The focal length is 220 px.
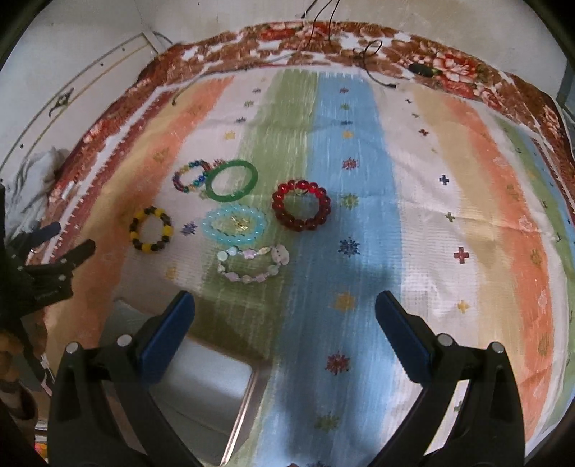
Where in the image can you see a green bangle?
(232, 180)

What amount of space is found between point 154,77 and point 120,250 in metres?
0.773

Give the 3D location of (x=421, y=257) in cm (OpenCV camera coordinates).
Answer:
(14.4, 2.7, 20.5)

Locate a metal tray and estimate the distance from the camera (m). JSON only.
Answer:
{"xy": [215, 388], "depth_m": 0.112}

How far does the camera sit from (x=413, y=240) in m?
0.216

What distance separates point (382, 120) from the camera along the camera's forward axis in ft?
1.048

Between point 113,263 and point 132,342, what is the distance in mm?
255

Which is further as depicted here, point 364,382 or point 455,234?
point 455,234

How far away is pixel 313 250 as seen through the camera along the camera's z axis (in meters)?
0.227

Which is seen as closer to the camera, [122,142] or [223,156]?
[223,156]

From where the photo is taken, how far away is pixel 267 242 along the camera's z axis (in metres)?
0.237

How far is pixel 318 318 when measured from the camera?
7.55 inches

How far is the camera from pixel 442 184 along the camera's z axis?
245mm

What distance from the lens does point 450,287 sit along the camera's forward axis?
0.184 m

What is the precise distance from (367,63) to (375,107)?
0.286m

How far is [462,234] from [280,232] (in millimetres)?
228

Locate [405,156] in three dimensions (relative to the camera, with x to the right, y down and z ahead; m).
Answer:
(0.171, -0.109, 0.272)

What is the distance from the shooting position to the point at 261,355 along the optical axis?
18.0 cm

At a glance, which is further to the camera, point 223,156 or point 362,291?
point 223,156
